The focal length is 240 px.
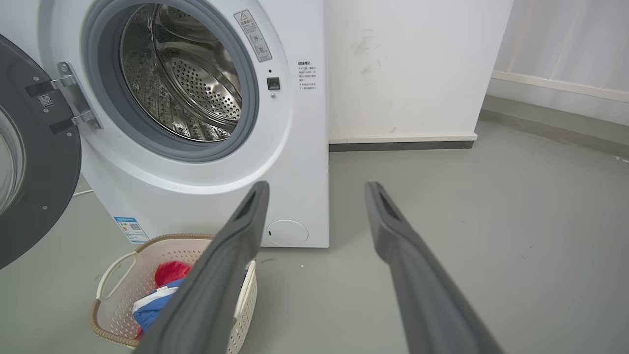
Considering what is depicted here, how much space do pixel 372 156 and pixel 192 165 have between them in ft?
2.60

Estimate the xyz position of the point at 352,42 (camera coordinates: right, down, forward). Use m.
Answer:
(0.150, -0.495, 0.905)

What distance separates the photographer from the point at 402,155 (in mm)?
1107

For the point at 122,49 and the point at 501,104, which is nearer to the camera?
the point at 122,49

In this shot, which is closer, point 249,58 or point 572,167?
point 249,58

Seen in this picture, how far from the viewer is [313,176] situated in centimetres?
53.8

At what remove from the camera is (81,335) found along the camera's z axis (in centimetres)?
54.5

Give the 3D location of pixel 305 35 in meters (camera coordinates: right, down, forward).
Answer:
(-0.010, -0.218, 0.379)

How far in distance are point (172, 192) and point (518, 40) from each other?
176.6 cm

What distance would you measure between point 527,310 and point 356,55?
0.92 metres

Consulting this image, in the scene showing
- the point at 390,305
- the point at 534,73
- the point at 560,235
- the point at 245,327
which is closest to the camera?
the point at 245,327

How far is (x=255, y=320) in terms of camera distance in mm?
562

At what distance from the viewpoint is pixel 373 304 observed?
1.888 feet

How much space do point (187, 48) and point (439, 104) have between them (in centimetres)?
96.7

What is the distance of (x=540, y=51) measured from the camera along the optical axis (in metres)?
1.22

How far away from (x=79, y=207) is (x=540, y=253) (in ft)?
5.25

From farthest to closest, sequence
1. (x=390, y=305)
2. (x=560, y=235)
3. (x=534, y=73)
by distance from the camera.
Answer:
(x=534, y=73) > (x=560, y=235) > (x=390, y=305)

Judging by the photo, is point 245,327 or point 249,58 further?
point 245,327

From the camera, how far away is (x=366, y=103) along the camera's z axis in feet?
3.40

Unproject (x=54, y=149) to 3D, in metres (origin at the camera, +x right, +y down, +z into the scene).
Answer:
(-0.497, -0.048, 0.452)

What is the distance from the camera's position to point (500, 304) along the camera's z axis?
0.55 metres

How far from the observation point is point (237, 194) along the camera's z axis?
579 mm

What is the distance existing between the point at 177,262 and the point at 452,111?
1.15 metres
